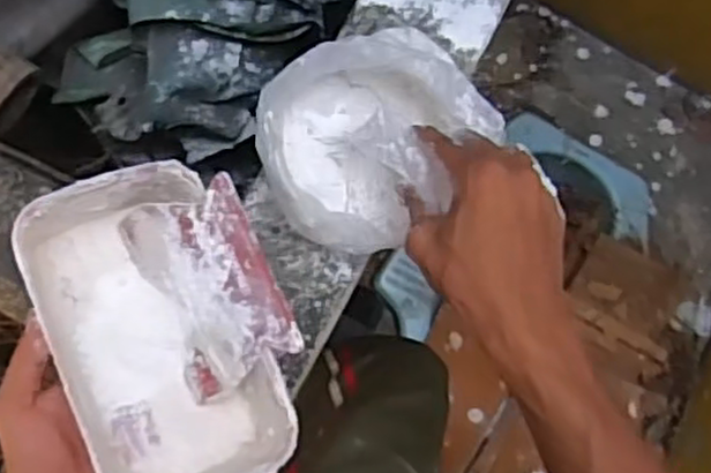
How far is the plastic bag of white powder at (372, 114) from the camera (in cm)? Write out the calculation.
Edges: (281, 211), (455, 62)
Physical size ≈ 14.7 cm
Size in the image = √((455 - 281)² + (211 - 62)²) = 229 px
Focal length ≈ 830 px
Distance = focal length × physical size / size in the image = 830 × 14.7 / 229 = 53.3 cm
